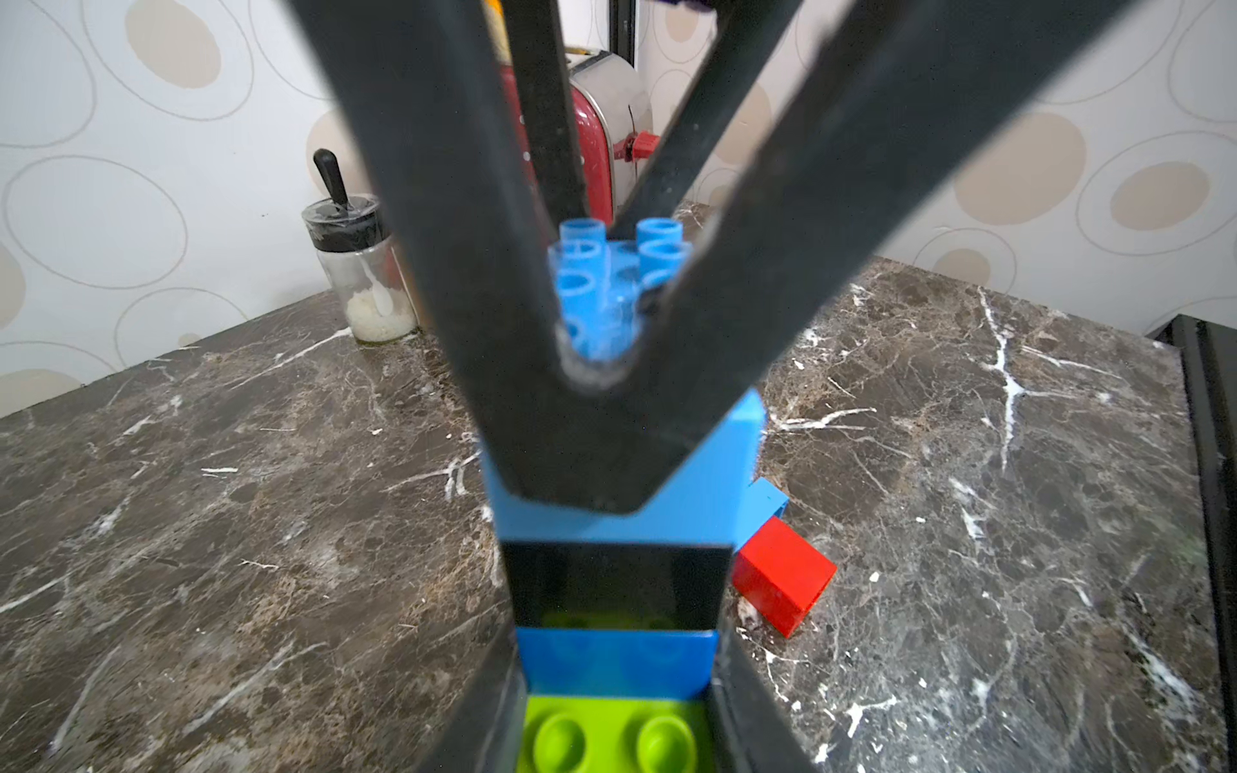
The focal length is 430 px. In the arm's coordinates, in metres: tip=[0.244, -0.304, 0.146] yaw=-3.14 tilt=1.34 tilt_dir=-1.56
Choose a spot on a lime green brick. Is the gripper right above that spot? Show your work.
Lime green brick: pixel (582, 734)
Where the gripper would land: below the picture
Error right in the picture ≈ -0.004 m
Error up in the picture ≈ -0.022 m, ignoring height (the point only appears above the landing spot because of the viewpoint)
Picture right, in the arm's axes = (cos(yaw), sin(yaw)) = (cos(-3.14), sin(-3.14)) = (-1.000, -0.002)
Picture up, in the arm's axes = (-sin(yaw), cos(yaw)) = (0.002, -1.000)
Move = error right × picture right + error up × picture up = -0.004 × (-1.000, -0.002) + (-0.022) × (0.002, -1.000) = (0.004, 0.022) m
New position = tip + move = (0.244, -0.304) + (0.004, 0.022) = (0.248, -0.282) m
Distance to move = √(0.004² + 0.022²) = 0.022 m
Lined up (within 0.02 m)? 0.022 ≥ 0.02, so no
